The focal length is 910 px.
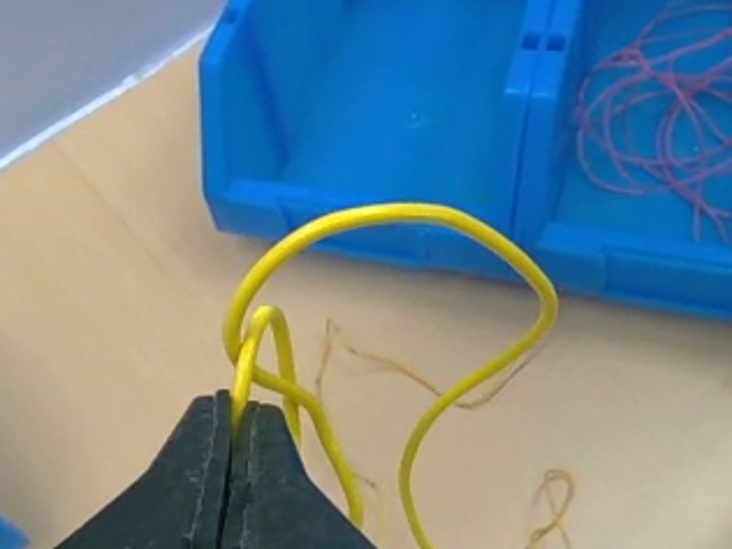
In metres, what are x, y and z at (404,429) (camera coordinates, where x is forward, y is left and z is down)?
(0.428, -0.017, 0.073)

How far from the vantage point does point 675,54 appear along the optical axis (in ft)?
1.74

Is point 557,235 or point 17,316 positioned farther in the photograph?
point 17,316

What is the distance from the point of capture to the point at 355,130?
0.53 metres

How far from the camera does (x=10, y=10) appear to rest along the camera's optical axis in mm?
508

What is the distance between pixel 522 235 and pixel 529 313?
0.190 ft

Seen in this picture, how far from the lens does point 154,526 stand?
0.09 meters

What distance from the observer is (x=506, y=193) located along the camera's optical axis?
0.41 meters

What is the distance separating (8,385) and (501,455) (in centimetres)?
25.7

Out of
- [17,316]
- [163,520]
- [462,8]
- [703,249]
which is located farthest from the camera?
[462,8]

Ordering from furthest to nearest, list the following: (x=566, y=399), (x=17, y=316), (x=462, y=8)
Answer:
(x=462, y=8), (x=17, y=316), (x=566, y=399)

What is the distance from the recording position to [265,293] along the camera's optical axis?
0.48 metres

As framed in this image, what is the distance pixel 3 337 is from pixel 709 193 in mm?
380

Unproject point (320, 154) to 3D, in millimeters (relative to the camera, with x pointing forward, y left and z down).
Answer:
(522, 27, -68)

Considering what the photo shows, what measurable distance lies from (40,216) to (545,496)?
32.8 centimetres

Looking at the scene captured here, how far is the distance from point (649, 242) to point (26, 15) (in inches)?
14.37

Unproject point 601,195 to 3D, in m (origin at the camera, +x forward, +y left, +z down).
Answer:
(0.486, -0.120, -0.040)

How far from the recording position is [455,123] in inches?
20.62

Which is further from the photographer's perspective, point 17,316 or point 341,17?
point 341,17

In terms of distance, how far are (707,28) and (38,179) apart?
0.40m

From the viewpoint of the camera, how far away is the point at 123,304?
0.49 m

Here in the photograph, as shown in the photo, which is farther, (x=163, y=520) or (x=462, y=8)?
(x=462, y=8)

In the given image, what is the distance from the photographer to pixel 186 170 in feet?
1.75
